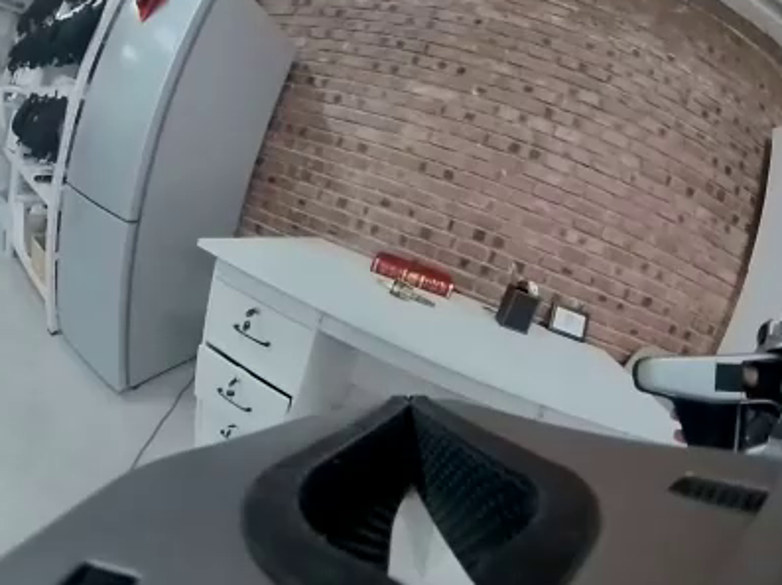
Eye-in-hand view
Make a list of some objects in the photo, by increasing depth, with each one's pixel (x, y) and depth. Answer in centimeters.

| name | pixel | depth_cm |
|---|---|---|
| white desk | [294, 327] | 63.0 |
| black pen holder | [517, 310] | 81.5 |
| red box | [387, 264] | 93.0 |
| small picture frame | [568, 322] | 97.9 |

